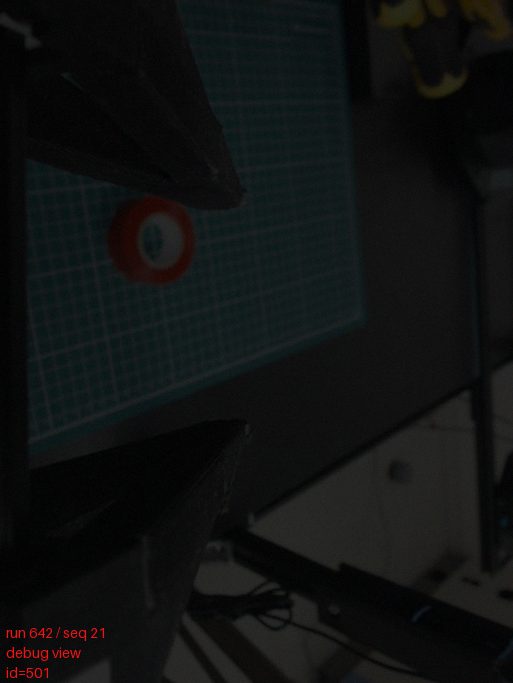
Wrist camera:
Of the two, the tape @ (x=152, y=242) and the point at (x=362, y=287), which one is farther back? point at (x=362, y=287)
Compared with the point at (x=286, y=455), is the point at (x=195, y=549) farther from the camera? No
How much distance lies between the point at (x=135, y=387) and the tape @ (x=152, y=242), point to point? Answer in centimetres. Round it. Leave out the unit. 10
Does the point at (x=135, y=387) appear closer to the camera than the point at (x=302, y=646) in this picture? Yes
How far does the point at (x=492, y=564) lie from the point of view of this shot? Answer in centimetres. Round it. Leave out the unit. 89
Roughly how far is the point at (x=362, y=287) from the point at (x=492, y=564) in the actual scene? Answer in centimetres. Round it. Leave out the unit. 47
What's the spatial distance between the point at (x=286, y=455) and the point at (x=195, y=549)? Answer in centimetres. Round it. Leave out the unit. 50
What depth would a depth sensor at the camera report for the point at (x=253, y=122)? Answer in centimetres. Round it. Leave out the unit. 54
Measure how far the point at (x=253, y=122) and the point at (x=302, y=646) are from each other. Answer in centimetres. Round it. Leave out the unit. 175
